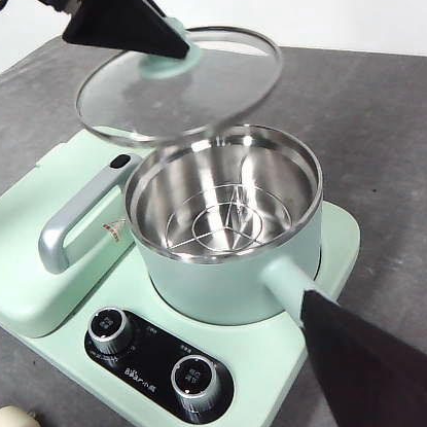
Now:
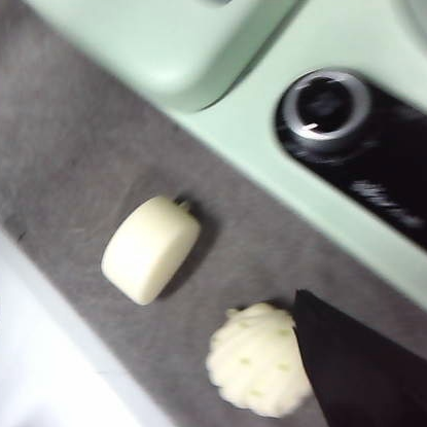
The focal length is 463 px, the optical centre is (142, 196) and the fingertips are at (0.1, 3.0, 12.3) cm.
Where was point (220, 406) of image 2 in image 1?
out of view
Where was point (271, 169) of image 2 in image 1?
[81, 368]
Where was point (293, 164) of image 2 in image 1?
[94, 363]
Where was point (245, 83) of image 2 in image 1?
[71, 320]
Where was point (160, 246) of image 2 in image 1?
out of view
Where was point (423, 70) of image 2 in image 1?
[158, 307]
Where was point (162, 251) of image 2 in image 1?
out of view
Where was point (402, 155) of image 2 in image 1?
[148, 353]
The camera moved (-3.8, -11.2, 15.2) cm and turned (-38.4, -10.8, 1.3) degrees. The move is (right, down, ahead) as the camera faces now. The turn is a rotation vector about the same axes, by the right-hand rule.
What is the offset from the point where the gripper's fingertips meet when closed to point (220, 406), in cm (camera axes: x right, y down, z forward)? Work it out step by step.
In image 1: out of view, so can't triangulate
Depth ≈ 27.0 cm
Right of the camera = (x − centre x) × depth ÷ focal length = (220 − 142) × 27.0 ÷ 463 = 4.5 cm
Down from the camera = (y − centre y) × depth ÷ focal length = (406 − 196) × 27.0 ÷ 463 = 12.2 cm
Offset = (right, down, depth) − fingertips = (4.5, 12.2, 27.0) − (0.1, 3.0, 12.3) = (4.4, 9.2, 14.7) cm
Would closing now pinch that exact spot? no
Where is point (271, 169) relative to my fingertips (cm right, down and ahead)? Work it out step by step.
In image 1: (81, 368)
Lens distortion: small
With the camera's turn undone = (81, 368) rotated by (38.4, 10.8, -1.3) degrees = (172, 45)
Shift in y = 45 − 169 = -124 px
Pixels from centre = 45 − 196 = -151 px
Depth = (focal length × move down − pixels from centre × move ahead) ÷ shift = (463 × (-11.2) − (-151) × 15.2) ÷ (-124) = (-5185.6 − (-2295.2)) ÷ (-124) = -2890.4 ÷ (-124) = 23.3 cm
Right of the camera = (x − centre x) × depth ÷ focal length = (271 − 142) × 23.3 ÷ 463 = 6.5 cm
Down from the camera = (y − centre y) × depth ÷ focal length = (169 − 196) × 23.3 ÷ 463 = -1.4 cm
Offset = (right, down, depth) − fingertips = (6.5, -1.4, 23.3) − (0.1, 3.0, 12.3) = (6.4, -4.4, 11.0) cm
Would closing now pinch that exact spot? no
